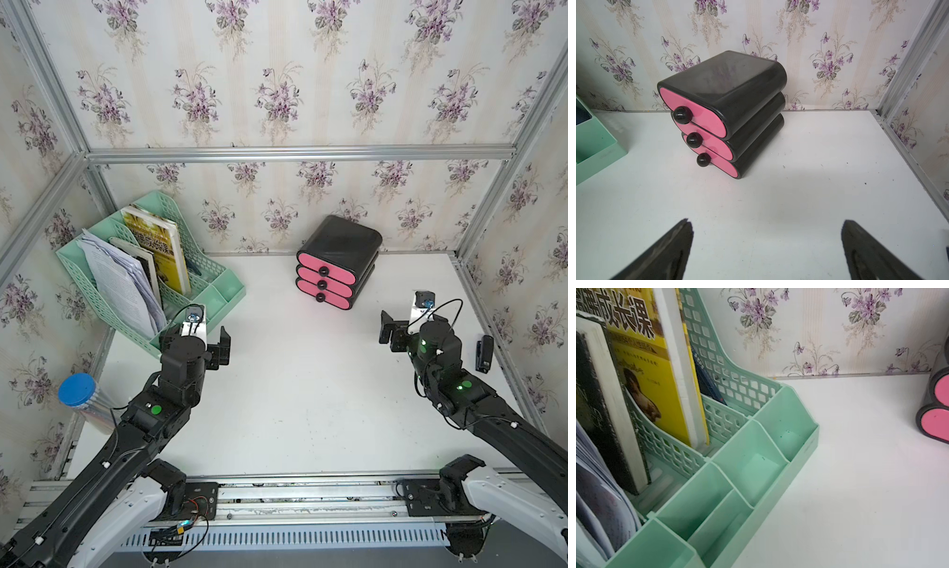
depth reading for the dark book at 578,390: 13.0 inches
farther from lens, the spot at 592,421 or the spot at 774,337: the spot at 774,337
the spot at 821,345 distance from lens: 21.4 inches
the spot at 850,435 distance from lens: 17.7 inches
